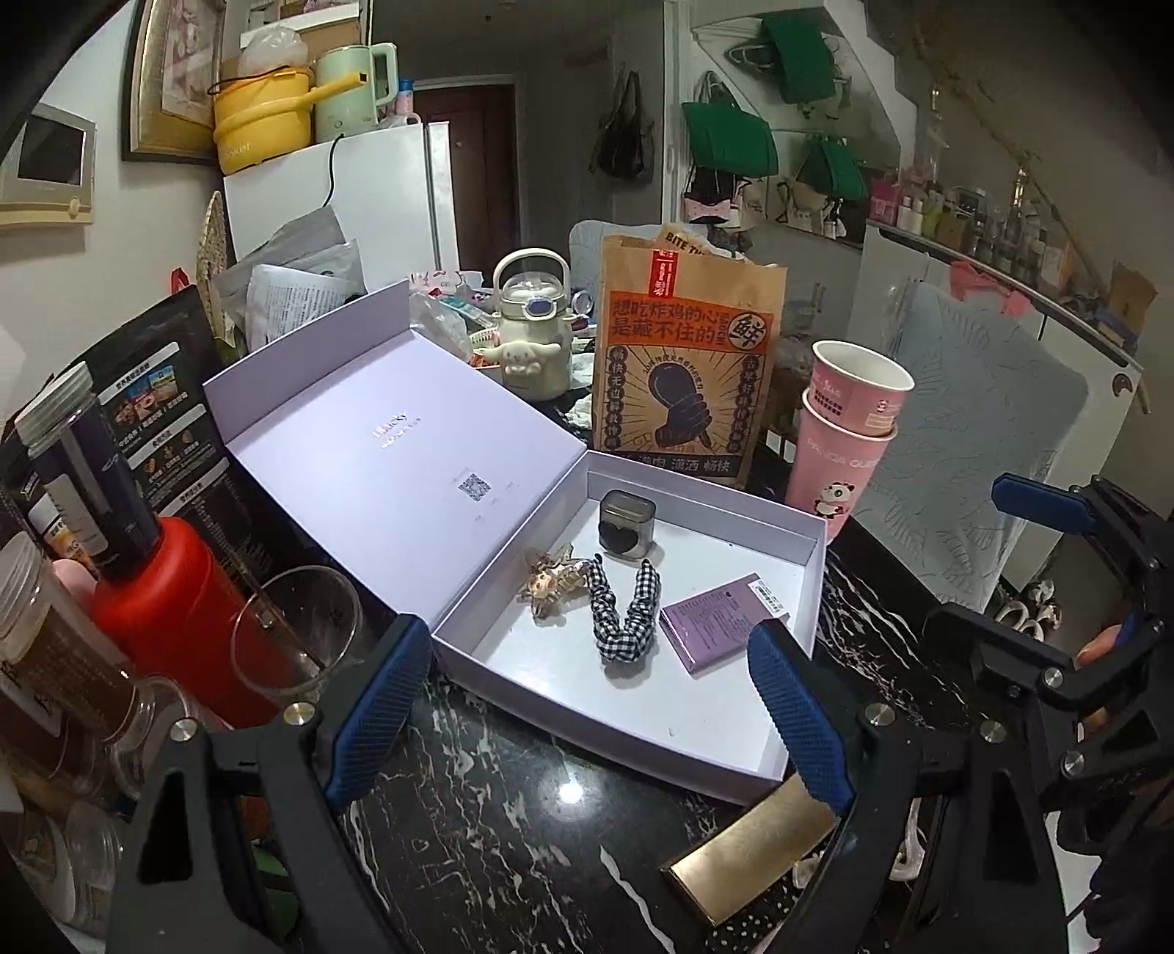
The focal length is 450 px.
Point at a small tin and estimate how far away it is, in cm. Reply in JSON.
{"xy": [626, 525], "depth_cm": 35.6}
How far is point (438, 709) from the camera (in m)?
0.274
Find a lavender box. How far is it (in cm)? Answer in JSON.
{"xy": [800, 547], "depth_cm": 35.3}
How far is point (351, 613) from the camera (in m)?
0.236
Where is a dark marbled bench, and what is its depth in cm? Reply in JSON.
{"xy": [514, 823], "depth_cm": 21.6}
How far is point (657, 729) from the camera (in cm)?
26.3
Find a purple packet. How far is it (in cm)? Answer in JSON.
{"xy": [716, 621], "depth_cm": 30.7}
